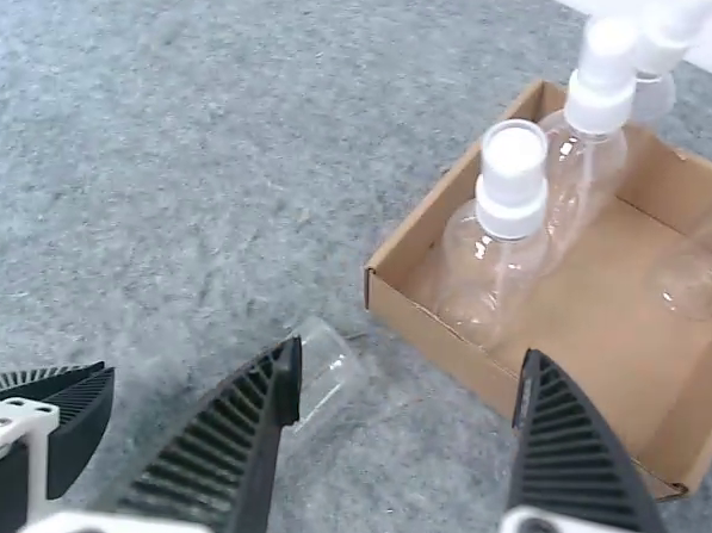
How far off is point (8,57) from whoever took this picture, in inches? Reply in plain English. It's 16.9 inches away.
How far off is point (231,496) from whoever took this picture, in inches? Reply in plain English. It's 3.4 inches away.
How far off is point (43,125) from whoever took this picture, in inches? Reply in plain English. It's 15.2 inches away.
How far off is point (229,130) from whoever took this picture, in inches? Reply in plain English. It's 15.1 inches away.
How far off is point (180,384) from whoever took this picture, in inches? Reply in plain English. It's 11.1 inches away.
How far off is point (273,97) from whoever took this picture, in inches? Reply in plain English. It's 15.9 inches away.
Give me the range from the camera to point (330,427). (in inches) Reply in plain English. Close to 10.5 inches.
